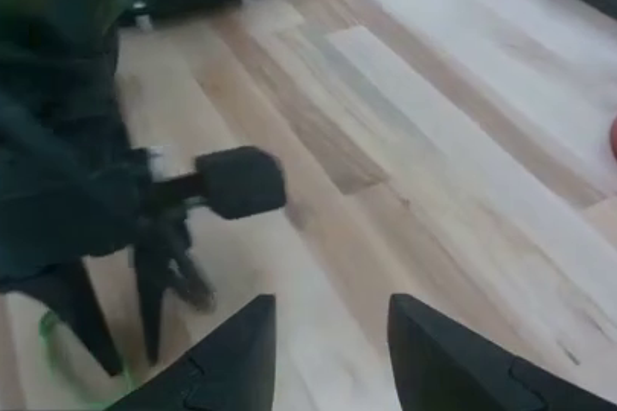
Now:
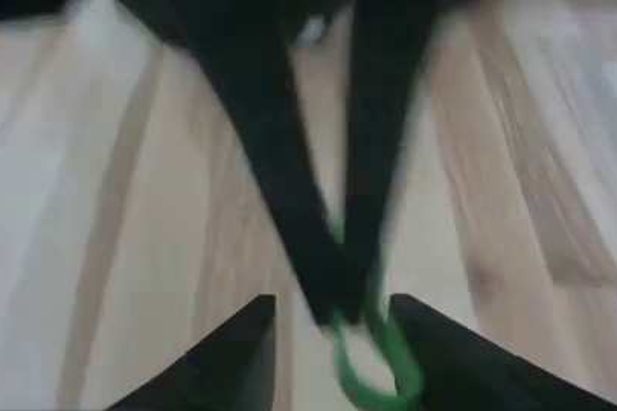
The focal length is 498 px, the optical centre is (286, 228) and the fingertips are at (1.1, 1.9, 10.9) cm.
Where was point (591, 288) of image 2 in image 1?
[368, 187]
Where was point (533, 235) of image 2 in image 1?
[322, 171]
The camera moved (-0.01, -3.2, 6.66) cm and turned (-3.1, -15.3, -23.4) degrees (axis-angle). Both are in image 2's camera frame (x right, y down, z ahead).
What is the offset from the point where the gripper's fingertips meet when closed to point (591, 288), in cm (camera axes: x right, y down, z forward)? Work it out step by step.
In image 1: (368, 187)
Lens distortion: small
With the camera's turn undone = (368, 187) rotated by (3.1, 15.3, 23.4) degrees = (528, 224)
Parallax in y = 224 − 288 = -64 px
Pixels from centre = 224 − 228 = -4 px
Depth = (focal length × move down − pixels from centre × move ahead) / parallax = (498 × (-3.2) − (-4) × 6.66) / (-64) = (-1593.6 − (-26.64)) / (-64) = -1566.96 / (-64) = 24.5 cm
Right of the camera ≈ 15.2 cm
Down from the camera ≈ 3.0 cm
Offset = (right, down, depth) − fingertips = (15.2, 3.0, 24.5) − (1.1, 1.9, 10.9) = (14.1, 1.1, 13.6) cm
Is that point where the fingertips would close? no
